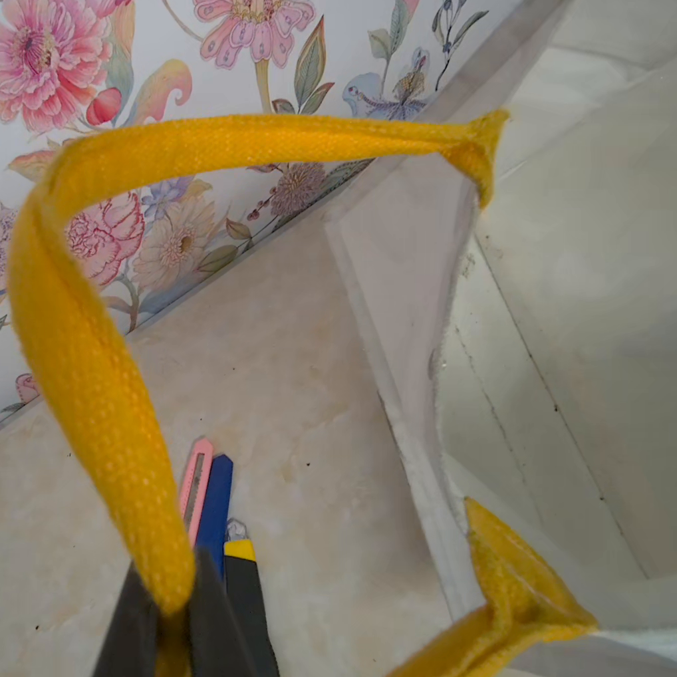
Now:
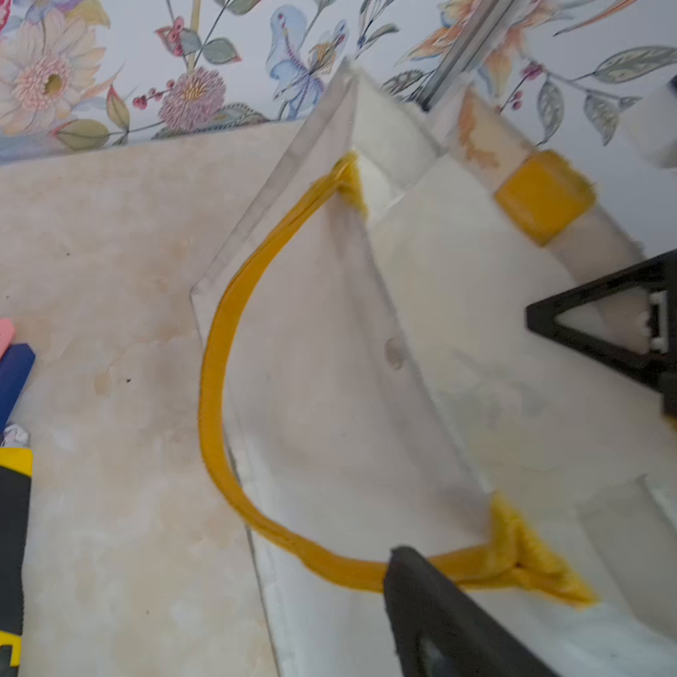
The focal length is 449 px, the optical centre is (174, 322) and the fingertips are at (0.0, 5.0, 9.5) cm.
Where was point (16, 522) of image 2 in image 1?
[254, 597]
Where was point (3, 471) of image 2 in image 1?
[235, 560]
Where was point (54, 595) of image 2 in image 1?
[296, 650]
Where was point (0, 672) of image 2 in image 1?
out of view
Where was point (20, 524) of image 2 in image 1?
[258, 598]
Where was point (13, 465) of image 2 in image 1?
[240, 554]
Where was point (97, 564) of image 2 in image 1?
[323, 623]
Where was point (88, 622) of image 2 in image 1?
[328, 670]
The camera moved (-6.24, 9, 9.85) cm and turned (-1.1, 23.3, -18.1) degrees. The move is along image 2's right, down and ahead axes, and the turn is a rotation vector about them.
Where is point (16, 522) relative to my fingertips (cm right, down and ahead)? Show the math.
Match in image 1: (254, 597)
Lens distortion: small, but non-square pixels can throw off triangulation
Depth ≈ 29.8 cm
Right of the camera ≈ -10.5 cm
Down from the camera ≈ 12.4 cm
From the fingertips = (right, down, depth) - fingertips = (-10.5, 12.4, 29.8) - (0.0, 5.0, 9.5) = (-10.5, 7.4, 20.3) cm
Between the fingers? no
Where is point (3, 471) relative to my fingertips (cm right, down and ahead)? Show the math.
Match in image 1: (235, 560)
Lens distortion: small, but non-square pixels can throw off triangulation
Depth ≈ 31.6 cm
Right of the camera ≈ -12.1 cm
Down from the camera ≈ 9.9 cm
From the fingertips = (right, down, depth) - fingertips = (-12.1, 9.9, 31.6) - (0.0, 5.0, 9.5) = (-12.1, 4.9, 22.1) cm
Between the fingers? no
